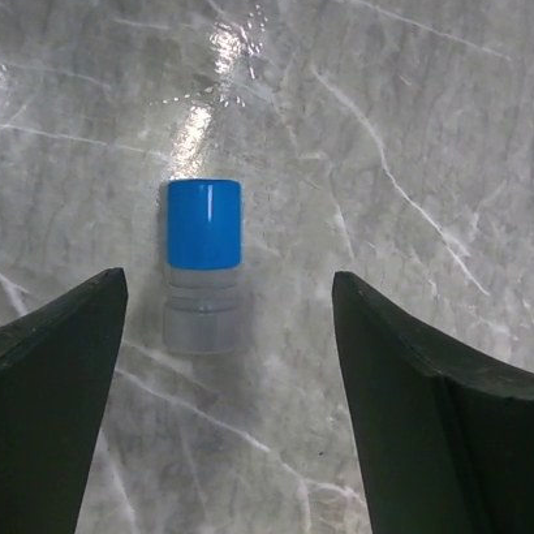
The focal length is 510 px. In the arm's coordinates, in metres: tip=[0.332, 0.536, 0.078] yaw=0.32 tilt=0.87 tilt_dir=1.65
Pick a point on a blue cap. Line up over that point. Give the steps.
Blue cap: pixel (203, 207)
Spot straight below the gripper: (205, 267)
Gap right in the picture ≈ 0.000 m
Gap up in the picture ≈ 0.021 m
Picture right, in the arm's axes = (cos(yaw), sin(yaw)) = (cos(0.32), sin(0.32)) = (0.949, 0.315)
Picture up, in the arm's axes = (-sin(yaw), cos(yaw)) = (-0.315, 0.949)
Move = gap right × picture right + gap up × picture up = 0.000 × (0.949, 0.315) + 0.021 × (-0.315, 0.949) = (-0.007, 0.020) m
New position = tip + move = (0.332, 0.536) + (-0.007, 0.020) = (0.325, 0.556) m
Length of the move = √((-0.007)² + 0.020²) = 0.021 m
Lined up before moving (within 0.02 m)? 0.021 ≥ 0.02, so no
